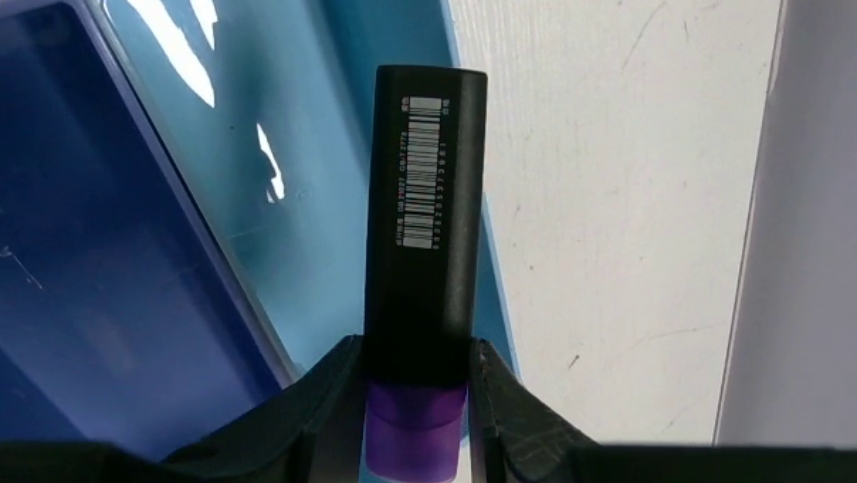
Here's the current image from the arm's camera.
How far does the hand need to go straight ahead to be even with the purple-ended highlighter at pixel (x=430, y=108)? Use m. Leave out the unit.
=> 0.021
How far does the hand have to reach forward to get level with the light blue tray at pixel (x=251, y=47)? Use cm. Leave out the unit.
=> 9.0
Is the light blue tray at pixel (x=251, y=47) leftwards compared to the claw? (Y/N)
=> Y
